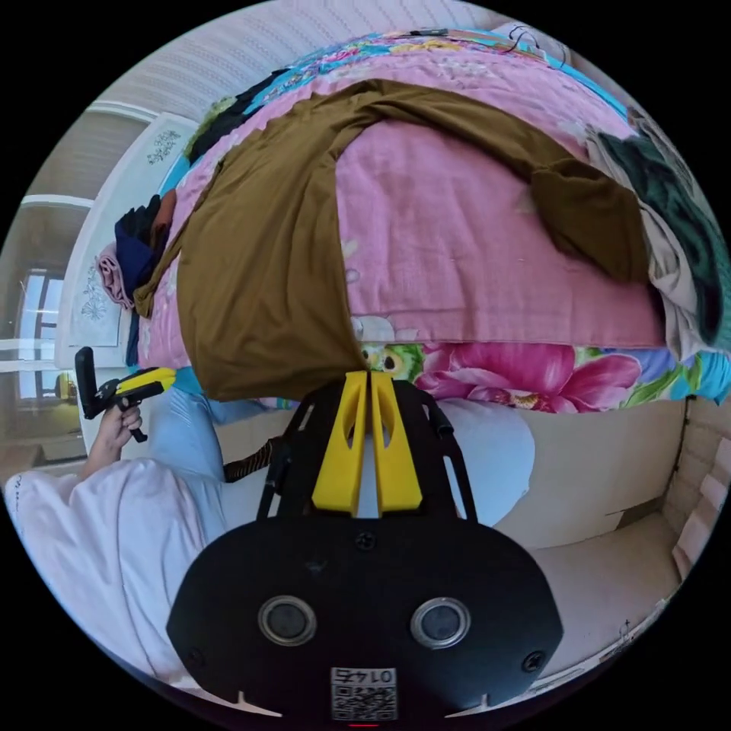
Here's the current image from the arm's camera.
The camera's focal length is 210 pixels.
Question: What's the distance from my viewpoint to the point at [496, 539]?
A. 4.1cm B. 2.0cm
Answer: A

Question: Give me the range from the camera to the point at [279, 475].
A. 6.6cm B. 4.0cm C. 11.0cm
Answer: A

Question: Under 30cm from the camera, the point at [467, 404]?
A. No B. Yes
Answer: B

